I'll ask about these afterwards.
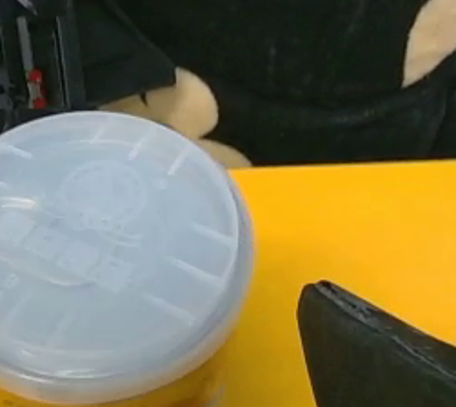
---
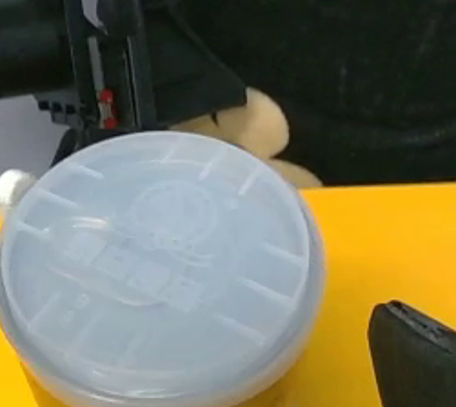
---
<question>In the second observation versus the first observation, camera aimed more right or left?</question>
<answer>Left.</answer>
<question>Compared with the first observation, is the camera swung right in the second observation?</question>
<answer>No.</answer>
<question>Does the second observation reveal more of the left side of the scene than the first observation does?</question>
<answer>Yes.</answer>
